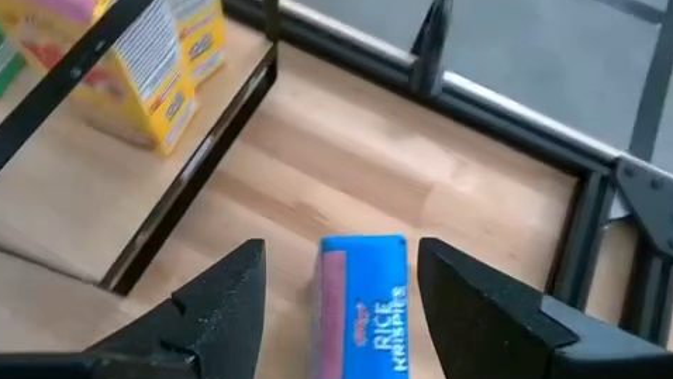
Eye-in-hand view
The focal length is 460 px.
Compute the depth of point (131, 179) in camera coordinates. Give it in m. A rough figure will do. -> 0.3 meters
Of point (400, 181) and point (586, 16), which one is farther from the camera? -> Point (586, 16)
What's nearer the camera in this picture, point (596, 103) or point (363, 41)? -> Point (363, 41)
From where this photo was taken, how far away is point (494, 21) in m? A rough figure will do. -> 1.6 meters
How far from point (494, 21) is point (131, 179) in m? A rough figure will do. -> 1.6 meters
